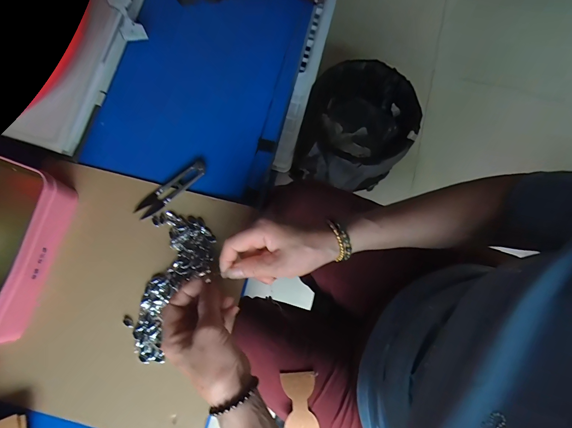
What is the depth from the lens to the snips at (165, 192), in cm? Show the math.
Opposite edges: (135, 213), (204, 159)
True size across the line of sight ≈ 10.9 cm
Size in pixels = sqrt((204 - 135)^2 + (213 - 159)^2) = 88 px
Focal length ≈ 310 px
Depth = focal length * true size / size in pixels = 310 * 10.9 / 88 = 38.4 cm
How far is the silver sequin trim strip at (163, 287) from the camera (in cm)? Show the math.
Opposite edges: (191, 215), (151, 363)
True size across the line of sight ≈ 18.2 cm
Size in pixels = sqrt((191 - 151)^2 + (363 - 215)^2) = 153 px
Depth = focal length * true size / size in pixels = 310 * 18.2 / 153 = 36.9 cm
